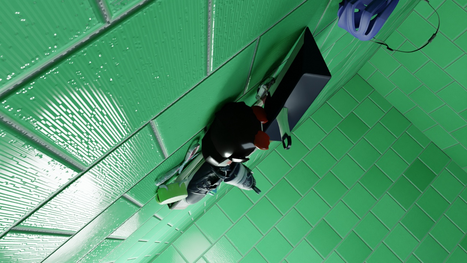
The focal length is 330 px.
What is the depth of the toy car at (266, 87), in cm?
89.1
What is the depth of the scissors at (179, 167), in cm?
90.0
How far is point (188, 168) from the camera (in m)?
0.981
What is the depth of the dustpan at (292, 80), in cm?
78.2
